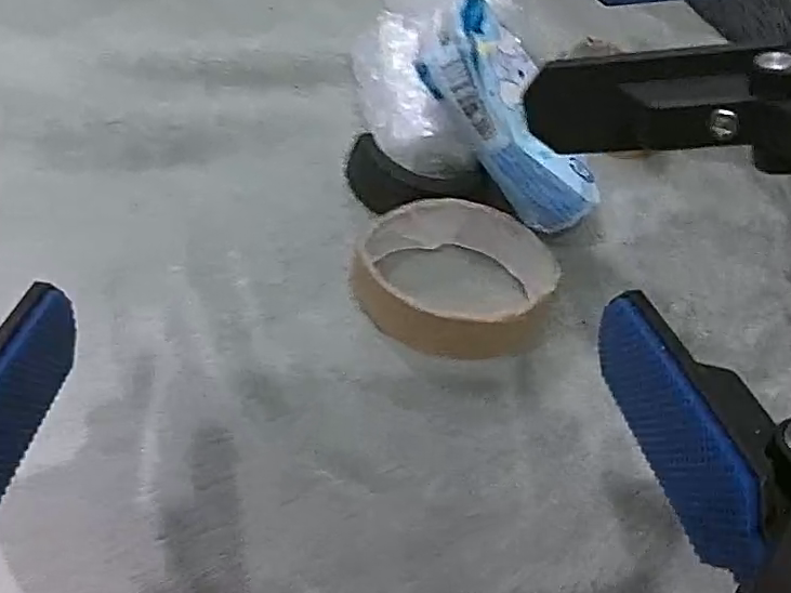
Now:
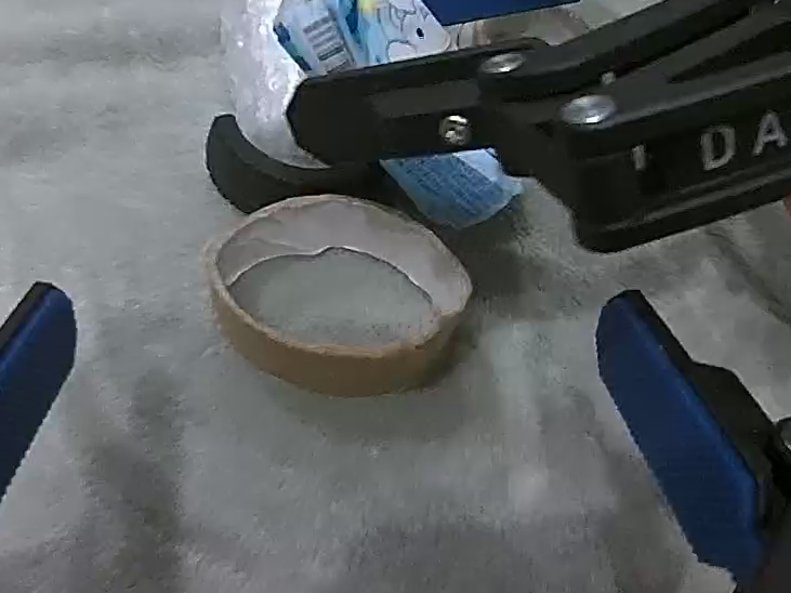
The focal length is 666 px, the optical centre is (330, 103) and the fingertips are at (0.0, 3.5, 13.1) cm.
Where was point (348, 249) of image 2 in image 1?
[459, 245]
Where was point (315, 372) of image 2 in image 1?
[439, 336]
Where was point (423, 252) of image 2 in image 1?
[524, 248]
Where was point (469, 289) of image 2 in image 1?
[559, 278]
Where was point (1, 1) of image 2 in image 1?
[151, 26]
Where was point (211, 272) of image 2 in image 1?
[360, 255]
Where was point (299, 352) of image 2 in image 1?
[432, 317]
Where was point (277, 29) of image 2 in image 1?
[416, 66]
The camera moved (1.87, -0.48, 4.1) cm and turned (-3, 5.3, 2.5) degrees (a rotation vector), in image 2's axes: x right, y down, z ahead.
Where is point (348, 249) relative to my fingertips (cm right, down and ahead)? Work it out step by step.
Same point in image 1: (459, 245)
Lens distortion: too large to triangulate
Depth by eye ≈ 16.5 cm
Right of the camera = (x − centre x) × depth / focal length = (348 − 330) × 16.5 / 666 = 0.4 cm
Down from the camera = (y − centre y) × depth / focal length = (249 − 103) × 16.5 / 666 = 3.6 cm
Offset = (right, down, depth) − fingertips = (0.4, 3.6, 16.5) − (0.0, 3.5, 13.1) = (0.4, 0.1, 3.4) cm
Between the fingers? no
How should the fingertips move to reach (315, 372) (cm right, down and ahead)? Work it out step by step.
Same point in image 1: (439, 336)
Lens distortion: small
Corrected for the turn = (439, 336) rotated by (3, -5.3, -2.5) degrees = (384, 292)
Shift in y = 292 − 372 = -80 px
Pixels from centre = 292 − 103 = 189 px
Depth = (focal length × move down − pixels from centre × move ahead) / shift = (666 × (-0.48) − 189 × 4.1) / (-80) = (-319.68 − 774.9) / (-80) = -1094.58 / (-80) = 13.7 cm
Right of the camera ≈ -0.3 cm
Down from the camera ≈ 5.9 cm
Offset = (right, down, depth) − fingertips = (-0.3, 5.9, 13.7) − (0.0, 3.5, 13.1) = (-0.3, 2.4, 0.6) cm
Between the fingers? no
